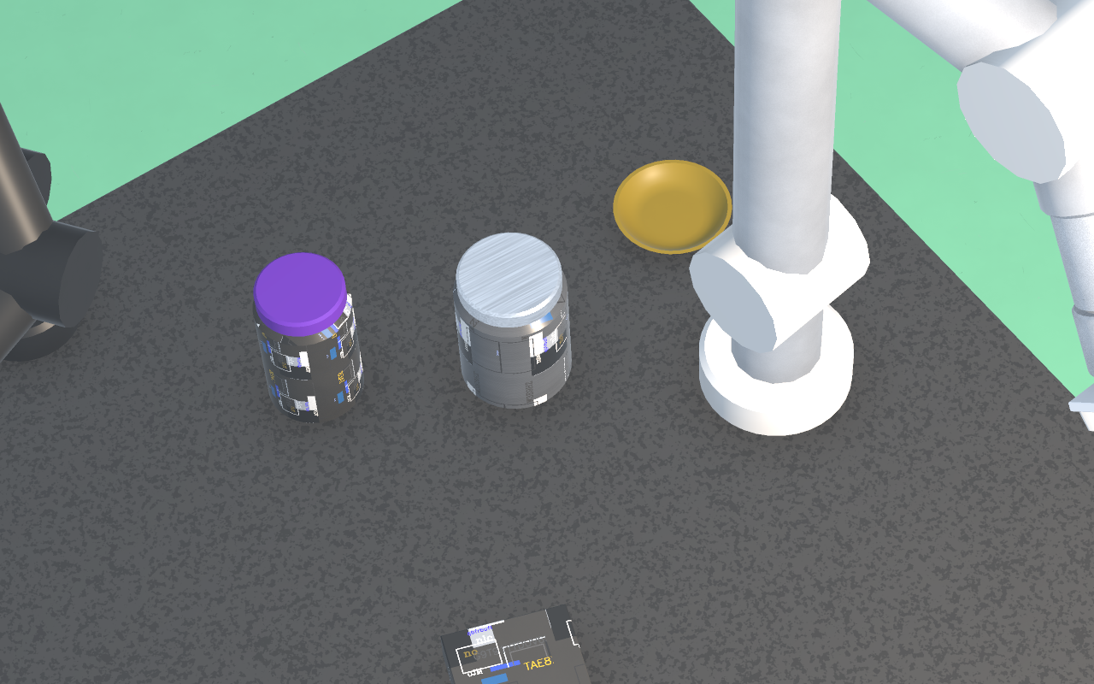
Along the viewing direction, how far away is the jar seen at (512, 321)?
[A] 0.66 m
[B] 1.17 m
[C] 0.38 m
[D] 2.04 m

D

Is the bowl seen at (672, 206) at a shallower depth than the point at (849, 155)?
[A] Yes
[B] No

A

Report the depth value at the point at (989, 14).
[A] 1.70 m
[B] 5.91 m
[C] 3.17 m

A

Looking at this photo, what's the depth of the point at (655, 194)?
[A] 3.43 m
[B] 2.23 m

B

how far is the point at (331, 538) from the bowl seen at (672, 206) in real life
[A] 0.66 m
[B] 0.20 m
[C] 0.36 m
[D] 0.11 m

C

